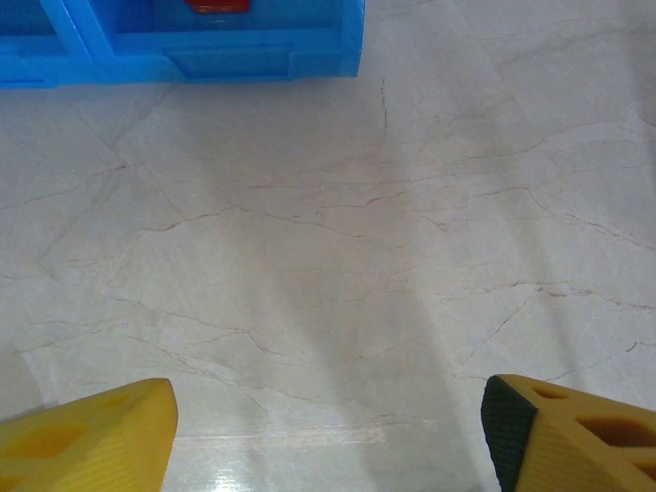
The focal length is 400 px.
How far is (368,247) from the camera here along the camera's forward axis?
277 millimetres

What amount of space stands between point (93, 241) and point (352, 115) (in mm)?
199

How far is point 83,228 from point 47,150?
61mm

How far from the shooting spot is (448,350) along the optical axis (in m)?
0.274

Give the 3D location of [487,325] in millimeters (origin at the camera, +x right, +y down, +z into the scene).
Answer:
(112, 53, 275)

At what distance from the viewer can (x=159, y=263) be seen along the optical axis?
0.276 m

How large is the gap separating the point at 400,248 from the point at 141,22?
0.220 meters

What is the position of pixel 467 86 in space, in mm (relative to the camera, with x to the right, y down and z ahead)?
(102, -113, 282)

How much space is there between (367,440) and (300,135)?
0.213 m

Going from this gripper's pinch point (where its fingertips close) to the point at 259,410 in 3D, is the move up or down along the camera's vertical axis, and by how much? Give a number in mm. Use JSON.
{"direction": "down", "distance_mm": 75}

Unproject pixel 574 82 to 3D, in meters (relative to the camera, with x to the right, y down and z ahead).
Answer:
(0.178, -0.117, 0.283)

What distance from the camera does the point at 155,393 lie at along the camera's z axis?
0.271 feet

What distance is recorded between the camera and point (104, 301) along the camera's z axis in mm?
275

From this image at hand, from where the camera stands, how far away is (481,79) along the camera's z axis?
282 millimetres

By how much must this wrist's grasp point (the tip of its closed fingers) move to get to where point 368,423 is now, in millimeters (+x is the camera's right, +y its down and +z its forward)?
(29, 84, 179)

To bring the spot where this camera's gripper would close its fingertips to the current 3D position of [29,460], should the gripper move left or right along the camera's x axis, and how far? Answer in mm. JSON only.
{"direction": "left", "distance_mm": 45}

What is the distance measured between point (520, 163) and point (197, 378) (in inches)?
10.54

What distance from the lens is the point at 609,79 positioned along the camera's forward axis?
283 mm

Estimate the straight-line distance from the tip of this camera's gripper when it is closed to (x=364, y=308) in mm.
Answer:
184

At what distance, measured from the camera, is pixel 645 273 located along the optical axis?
0.908 ft

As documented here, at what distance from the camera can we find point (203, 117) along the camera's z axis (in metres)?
0.281

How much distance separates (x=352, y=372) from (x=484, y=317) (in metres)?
0.098
